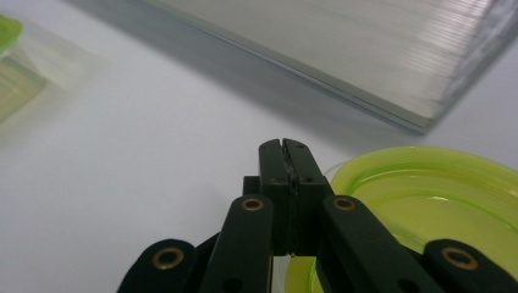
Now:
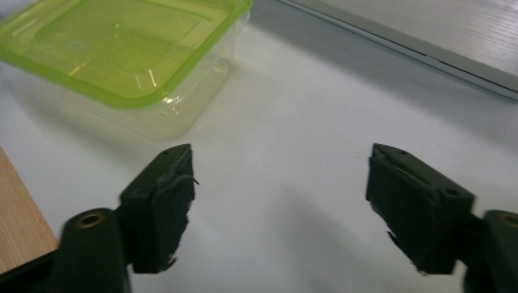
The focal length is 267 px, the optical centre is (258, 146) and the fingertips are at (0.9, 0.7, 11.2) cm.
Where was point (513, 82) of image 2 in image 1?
[417, 119]
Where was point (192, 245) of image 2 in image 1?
out of view
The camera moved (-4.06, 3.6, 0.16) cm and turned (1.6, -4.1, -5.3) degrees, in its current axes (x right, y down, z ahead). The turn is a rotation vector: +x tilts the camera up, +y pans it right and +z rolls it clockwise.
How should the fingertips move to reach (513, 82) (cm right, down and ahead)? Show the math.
Same point in image 1: (417, 119)
Lens distortion: small
Without the rotation = (417, 119) rotated by (-1.6, 4.1, 5.3) degrees = (445, 142)
Disparity in x = 445 − 513 = -68 px
Pixels from centre = 445 − 258 = 187 px
Depth = (focal length × move right − pixels from centre × move ahead) / disparity = (267 × (-4.06) − 187 × 0.16) / (-68) = (-1084.02 − 29.92) / (-68) = -1113.94 / (-68) = 16.4 cm
Right of the camera = (x − centre x) × depth / focal length = (513 − 258) × 16.4 / 267 = 15.7 cm
Down from the camera = (y − centre y) × depth / focal length = (82 − 146) × 16.4 / 267 = -3.9 cm
From the fingertips = (right, down, depth) − fingertips = (15.7, -3.9, 16.4) − (0.9, 0.7, 11.2) = (14.8, -4.6, 5.2) cm
Is that point where the fingertips would close? no
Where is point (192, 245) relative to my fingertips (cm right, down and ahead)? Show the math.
Same point in image 1: out of view, so can't triangulate
Depth ≈ 14.0 cm
Right of the camera = (x − centre x) × depth / focal length = (192 − 258) × 14.0 / 267 = -3.5 cm
Down from the camera = (y − centre y) × depth / focal length = (245 − 146) × 14.0 / 267 = 5.2 cm
From the fingertips = (right, down, depth) − fingertips = (-3.5, 5.2, 14.0) − (0.9, 0.7, 11.2) = (-4.4, 4.5, 2.8) cm
Is that point where the fingertips would close? no
